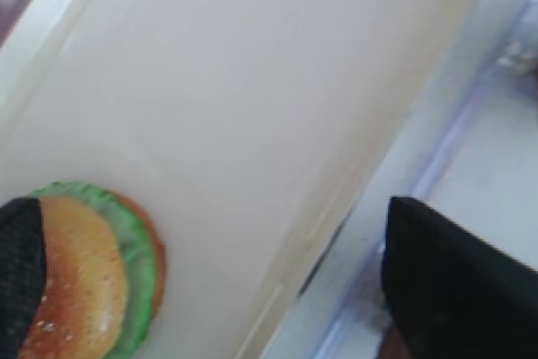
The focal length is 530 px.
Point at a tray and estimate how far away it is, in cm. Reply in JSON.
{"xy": [220, 58], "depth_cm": 34.4}
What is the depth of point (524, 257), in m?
0.284
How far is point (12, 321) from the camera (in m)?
0.105
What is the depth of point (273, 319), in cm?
30.0
